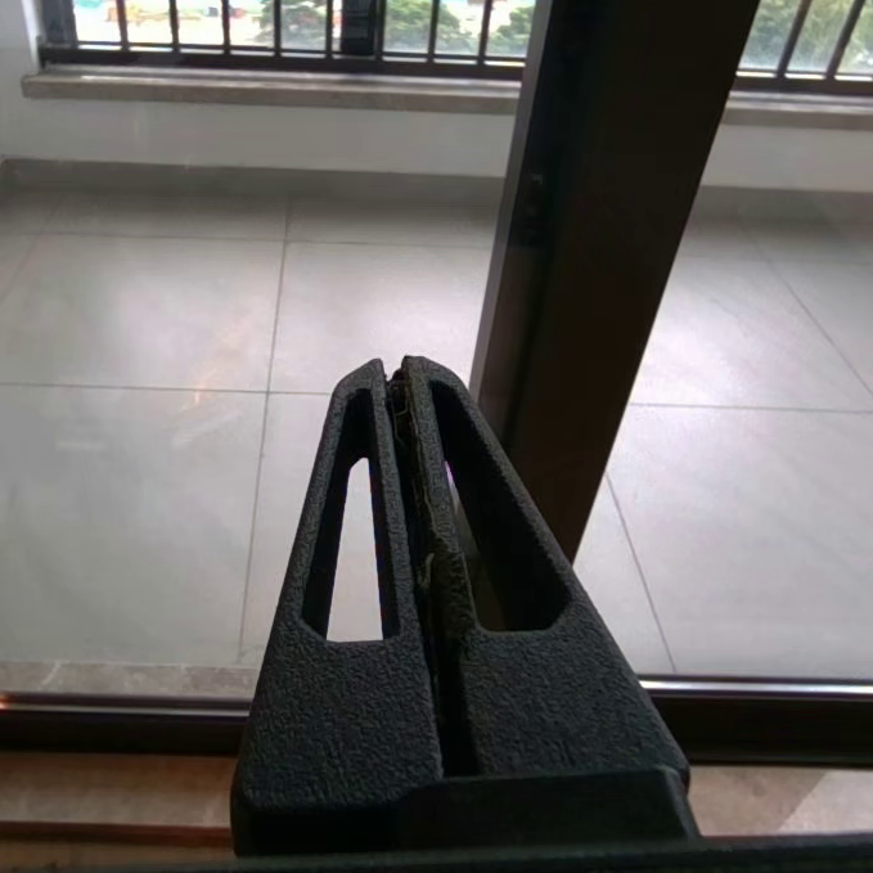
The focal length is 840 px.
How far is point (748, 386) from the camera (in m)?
1.64
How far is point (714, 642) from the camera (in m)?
1.20
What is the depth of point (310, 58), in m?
2.20
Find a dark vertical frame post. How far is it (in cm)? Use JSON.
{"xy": [626, 99], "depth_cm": 50.1}
